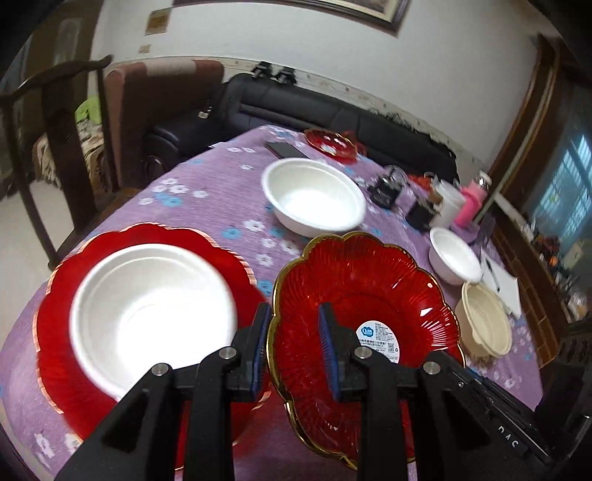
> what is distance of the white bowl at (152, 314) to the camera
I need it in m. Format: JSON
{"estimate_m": 0.165}
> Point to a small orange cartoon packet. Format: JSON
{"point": null}
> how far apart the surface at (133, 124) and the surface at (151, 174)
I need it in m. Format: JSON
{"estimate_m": 0.354}
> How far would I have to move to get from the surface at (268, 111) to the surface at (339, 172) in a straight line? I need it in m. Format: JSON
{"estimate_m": 1.235}
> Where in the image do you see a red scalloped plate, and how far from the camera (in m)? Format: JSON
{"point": [366, 318], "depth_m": 0.154}
